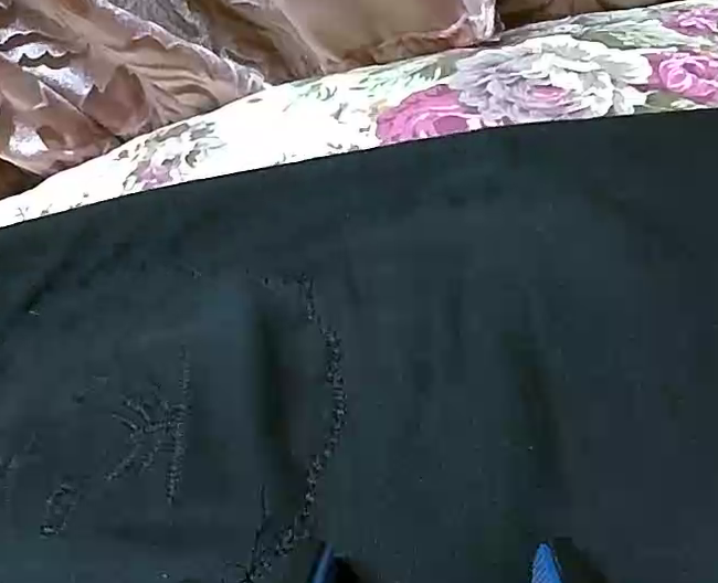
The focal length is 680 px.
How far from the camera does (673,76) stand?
8.94 inches

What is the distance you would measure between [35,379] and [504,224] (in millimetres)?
137

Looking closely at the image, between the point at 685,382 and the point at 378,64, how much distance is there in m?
0.247

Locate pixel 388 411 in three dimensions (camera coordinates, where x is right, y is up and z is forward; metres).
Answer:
(0.006, -0.025, 0.142)

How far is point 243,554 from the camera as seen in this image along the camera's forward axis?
0.125m

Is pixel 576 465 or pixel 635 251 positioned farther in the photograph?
pixel 635 251

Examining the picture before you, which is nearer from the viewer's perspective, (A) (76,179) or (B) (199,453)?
(B) (199,453)

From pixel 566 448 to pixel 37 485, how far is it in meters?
0.125

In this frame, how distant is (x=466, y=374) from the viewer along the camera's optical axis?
143 millimetres

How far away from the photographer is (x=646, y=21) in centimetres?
27.9

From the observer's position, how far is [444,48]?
0.301m

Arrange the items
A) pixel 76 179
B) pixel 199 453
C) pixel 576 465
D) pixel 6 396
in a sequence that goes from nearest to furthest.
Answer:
1. pixel 576 465
2. pixel 199 453
3. pixel 6 396
4. pixel 76 179

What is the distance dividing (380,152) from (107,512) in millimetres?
131

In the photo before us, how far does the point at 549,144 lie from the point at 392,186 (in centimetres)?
4.8

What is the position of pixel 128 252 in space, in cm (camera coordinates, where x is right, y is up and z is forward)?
(-7.3, 1.4, 20.8)

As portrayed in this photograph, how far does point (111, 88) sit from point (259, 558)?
333 mm

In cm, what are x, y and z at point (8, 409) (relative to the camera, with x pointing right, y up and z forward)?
(-10.1, -3.0, 17.4)

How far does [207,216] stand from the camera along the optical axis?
20.9 centimetres

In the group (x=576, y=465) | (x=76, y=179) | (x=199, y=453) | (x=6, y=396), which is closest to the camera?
(x=576, y=465)

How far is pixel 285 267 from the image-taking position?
184mm

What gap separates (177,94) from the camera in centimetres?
36.0

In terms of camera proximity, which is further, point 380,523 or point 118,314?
point 118,314

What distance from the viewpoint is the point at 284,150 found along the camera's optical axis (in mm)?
267
